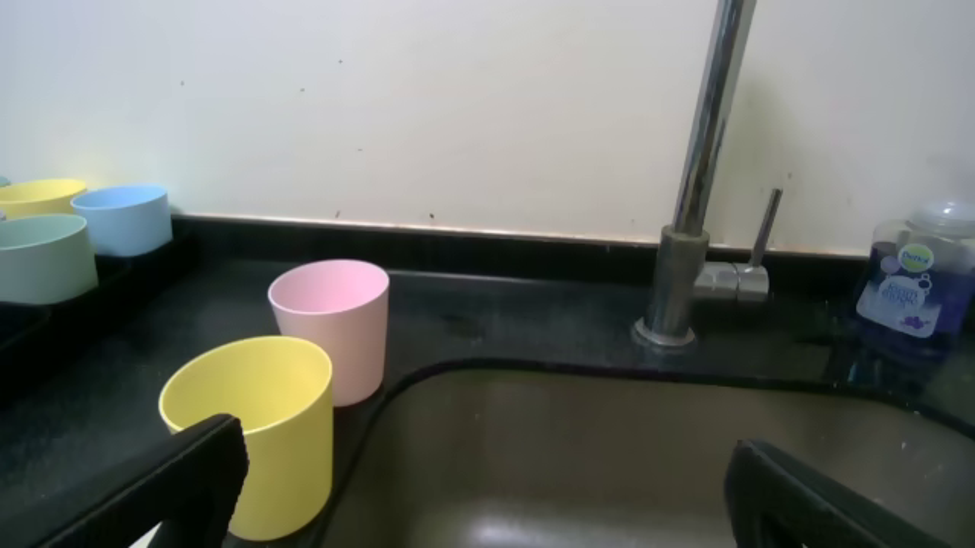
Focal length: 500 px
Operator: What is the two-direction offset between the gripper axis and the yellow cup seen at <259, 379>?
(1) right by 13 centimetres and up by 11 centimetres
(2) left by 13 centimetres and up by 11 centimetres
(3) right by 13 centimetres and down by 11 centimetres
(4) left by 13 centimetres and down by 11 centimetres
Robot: (4)
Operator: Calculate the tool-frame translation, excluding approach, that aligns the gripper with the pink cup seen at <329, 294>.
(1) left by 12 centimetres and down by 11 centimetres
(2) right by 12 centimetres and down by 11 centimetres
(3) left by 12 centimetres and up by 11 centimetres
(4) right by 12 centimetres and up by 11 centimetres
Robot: (1)
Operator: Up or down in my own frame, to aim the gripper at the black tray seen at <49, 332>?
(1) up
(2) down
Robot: (2)
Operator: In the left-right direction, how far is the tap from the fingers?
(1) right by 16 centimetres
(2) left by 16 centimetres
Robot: (1)
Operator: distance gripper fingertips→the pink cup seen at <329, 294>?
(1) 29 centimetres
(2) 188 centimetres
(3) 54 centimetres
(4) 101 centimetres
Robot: (1)
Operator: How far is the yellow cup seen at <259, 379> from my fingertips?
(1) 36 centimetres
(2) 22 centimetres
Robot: (2)
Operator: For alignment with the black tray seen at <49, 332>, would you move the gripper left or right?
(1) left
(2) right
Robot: (1)
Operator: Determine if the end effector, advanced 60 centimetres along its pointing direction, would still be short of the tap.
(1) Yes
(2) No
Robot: (2)
